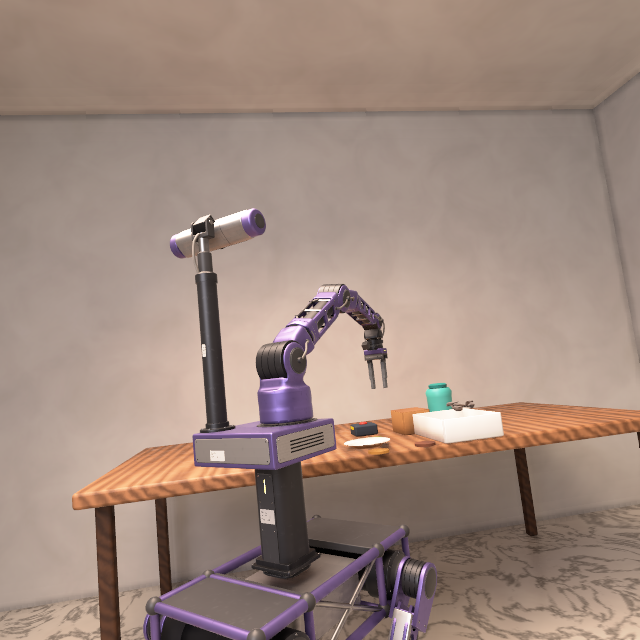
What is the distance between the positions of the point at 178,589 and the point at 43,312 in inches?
78.60

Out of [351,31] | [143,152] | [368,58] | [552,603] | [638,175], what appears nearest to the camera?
[552,603]

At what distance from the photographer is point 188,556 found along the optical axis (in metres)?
2.48

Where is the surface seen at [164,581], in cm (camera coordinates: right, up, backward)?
(-75.0, -126.0, -225.7)

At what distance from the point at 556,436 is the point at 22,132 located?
3066 mm

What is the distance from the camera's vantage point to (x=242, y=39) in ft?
7.36

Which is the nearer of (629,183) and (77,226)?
(77,226)

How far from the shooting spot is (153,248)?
266.1cm

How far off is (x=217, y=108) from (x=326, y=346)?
1552mm

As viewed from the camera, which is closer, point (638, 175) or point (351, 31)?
point (351, 31)

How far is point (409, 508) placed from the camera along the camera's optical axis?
268.6 cm

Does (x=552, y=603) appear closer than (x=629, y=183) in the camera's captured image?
Yes

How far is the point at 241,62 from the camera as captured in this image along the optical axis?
2.40 meters

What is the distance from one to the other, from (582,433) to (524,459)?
1.05m

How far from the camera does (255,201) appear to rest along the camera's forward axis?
278.9 centimetres

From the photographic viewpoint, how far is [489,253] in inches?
117.18

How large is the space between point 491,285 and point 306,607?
7.994 ft

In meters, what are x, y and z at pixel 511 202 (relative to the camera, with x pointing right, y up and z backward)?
(1.247, 0.765, -3.049)

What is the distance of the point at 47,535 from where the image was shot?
7.838 feet

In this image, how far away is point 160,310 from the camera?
2622mm

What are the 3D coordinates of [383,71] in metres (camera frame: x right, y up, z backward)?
(0.352, 1.377, -2.595)

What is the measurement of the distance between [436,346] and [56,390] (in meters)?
2.15

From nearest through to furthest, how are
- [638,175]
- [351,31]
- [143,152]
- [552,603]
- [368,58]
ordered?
1. [552,603]
2. [351,31]
3. [368,58]
4. [143,152]
5. [638,175]
